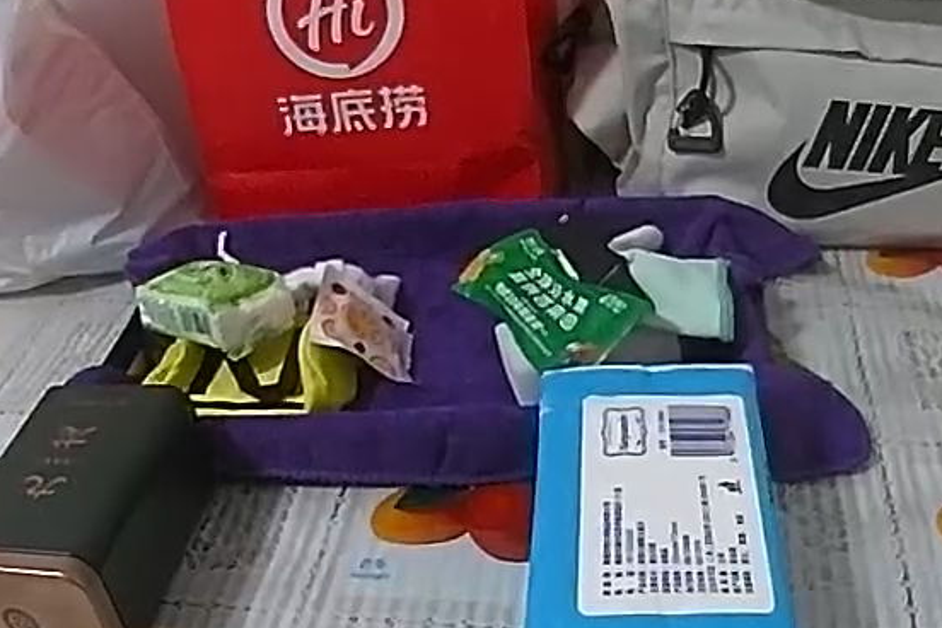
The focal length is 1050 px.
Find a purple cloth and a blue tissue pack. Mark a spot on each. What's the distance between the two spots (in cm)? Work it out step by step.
Purple cloth: pixel (451, 427), depth ≈ 45.9 cm
Blue tissue pack: pixel (661, 627), depth ≈ 32.9 cm
Difference in the image plane ≈ 9.9 cm
Depth difference = 45.9 - 32.9 = 13.0 cm
Total distance = √(difference in the image plane² + depth difference²) = √(9.9² + 13.0²) = 16.3 cm
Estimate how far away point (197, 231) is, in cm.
63.5
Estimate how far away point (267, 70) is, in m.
0.62
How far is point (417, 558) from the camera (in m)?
0.44
